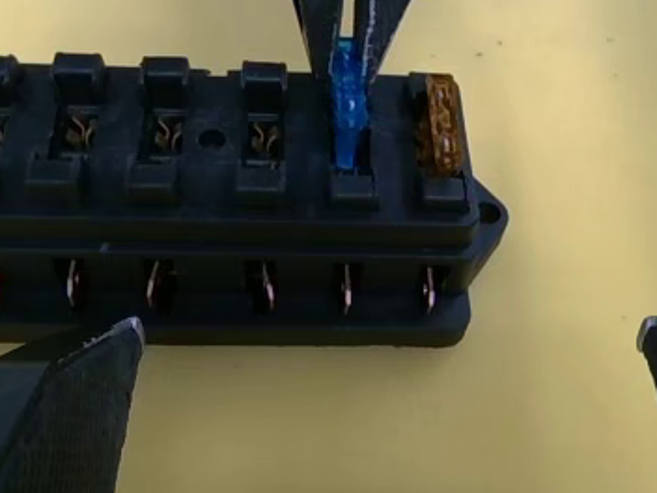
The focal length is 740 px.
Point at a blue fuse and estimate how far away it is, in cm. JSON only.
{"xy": [349, 107], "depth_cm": 12.5}
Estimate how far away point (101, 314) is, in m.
0.135
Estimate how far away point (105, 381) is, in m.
0.088
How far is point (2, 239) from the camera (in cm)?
12.6
